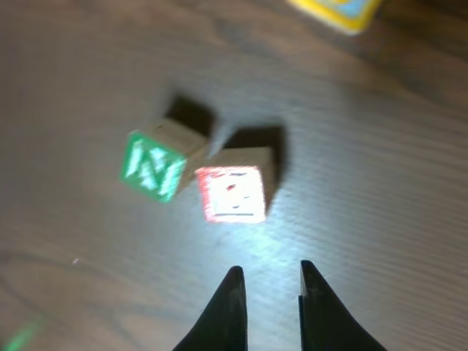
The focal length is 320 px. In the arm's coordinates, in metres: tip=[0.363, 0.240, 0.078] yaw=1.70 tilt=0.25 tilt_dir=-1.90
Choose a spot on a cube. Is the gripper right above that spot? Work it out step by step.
Cube: pixel (165, 151)
Where the gripper would land: (298, 189)
Error right in the picture ≈ -0.061 m
Error up in the picture ≈ 0.026 m
Picture right, in the arm's axes = (cos(yaw), sin(yaw)) = (cos(1.70), sin(1.70)) = (-0.129, 0.992)
Picture up, in the arm's axes = (-sin(yaw), cos(yaw)) = (-0.992, -0.129)
Move = error right × picture right + error up × picture up = -0.061 × (-0.129, 0.992) + 0.026 × (-0.992, -0.129) = (-0.018, -0.064) m
Goal = tip + move = (0.363, 0.240) + (-0.018, -0.064) = (0.345, 0.176) m
Length of the move = √((-0.018)² + (-0.064)²) = 0.066 m
Lined up (within 0.02 m)? 0.066 ≥ 0.02, so no
